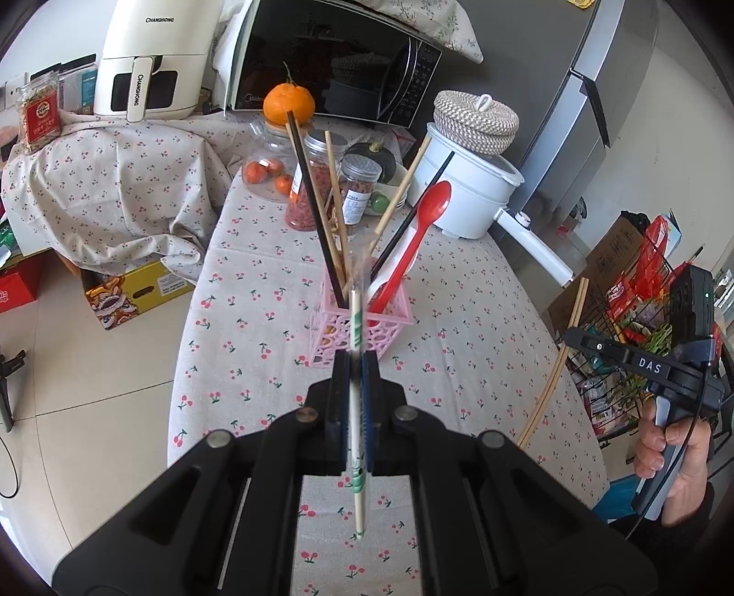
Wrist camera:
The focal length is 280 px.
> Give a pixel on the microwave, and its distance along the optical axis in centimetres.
(330, 64), 42.1 cm
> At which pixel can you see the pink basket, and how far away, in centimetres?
(387, 333), 24.7 cm
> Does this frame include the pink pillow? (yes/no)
no
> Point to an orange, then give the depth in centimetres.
(289, 103), 34.5 cm
